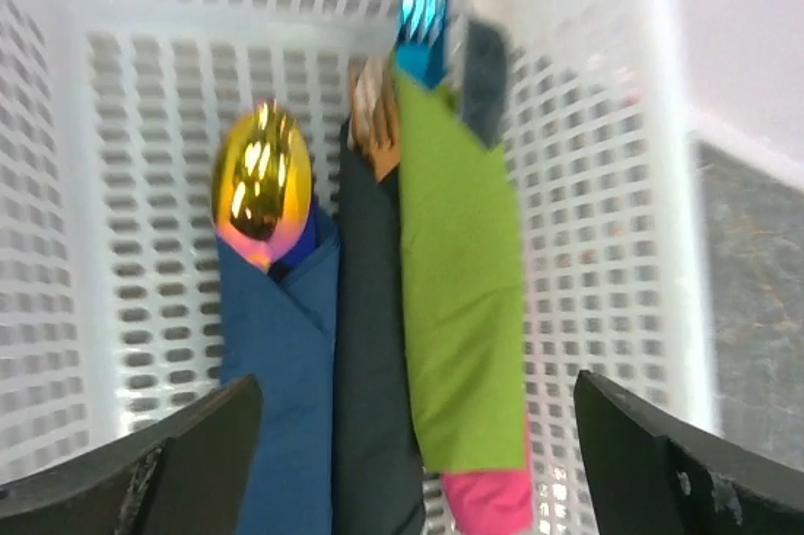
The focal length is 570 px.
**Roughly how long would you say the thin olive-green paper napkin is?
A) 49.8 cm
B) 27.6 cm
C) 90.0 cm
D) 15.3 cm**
D

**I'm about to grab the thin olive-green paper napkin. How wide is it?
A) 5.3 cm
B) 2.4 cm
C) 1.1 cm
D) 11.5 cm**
A

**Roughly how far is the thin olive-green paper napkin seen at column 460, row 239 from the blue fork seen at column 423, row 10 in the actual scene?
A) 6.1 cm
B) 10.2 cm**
B

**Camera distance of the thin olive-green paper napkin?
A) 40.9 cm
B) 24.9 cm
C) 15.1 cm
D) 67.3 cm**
B

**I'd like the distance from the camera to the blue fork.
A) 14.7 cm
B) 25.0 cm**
B

